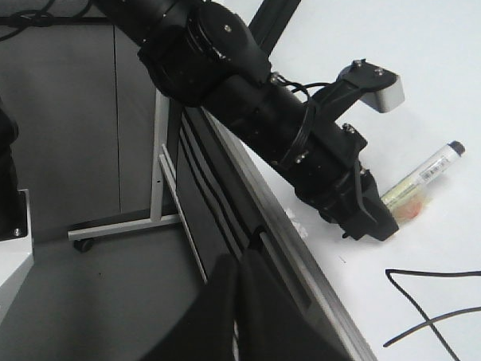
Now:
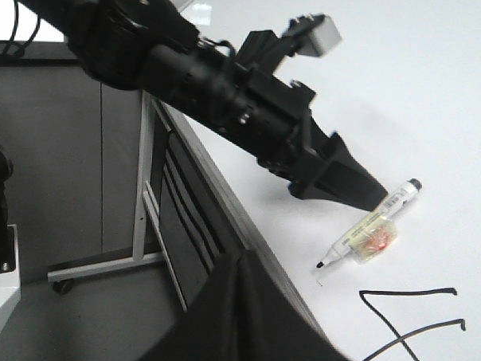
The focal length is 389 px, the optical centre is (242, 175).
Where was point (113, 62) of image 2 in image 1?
moved
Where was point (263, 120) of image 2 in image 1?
moved
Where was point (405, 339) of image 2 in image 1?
[434, 323]
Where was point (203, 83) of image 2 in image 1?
moved
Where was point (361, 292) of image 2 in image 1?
[387, 271]
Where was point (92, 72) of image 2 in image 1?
moved
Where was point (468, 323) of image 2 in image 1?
out of view
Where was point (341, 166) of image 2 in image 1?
moved
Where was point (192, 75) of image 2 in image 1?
moved
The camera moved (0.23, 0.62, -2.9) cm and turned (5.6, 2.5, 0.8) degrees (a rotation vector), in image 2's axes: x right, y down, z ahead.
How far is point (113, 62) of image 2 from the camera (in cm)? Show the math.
Match in image 1: it moved, so can't triangulate
Estimated depth ≈ 28.5 cm
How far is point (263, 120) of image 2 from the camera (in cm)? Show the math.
Match in image 1: it moved, so can't triangulate
Estimated depth ≈ 29.5 cm
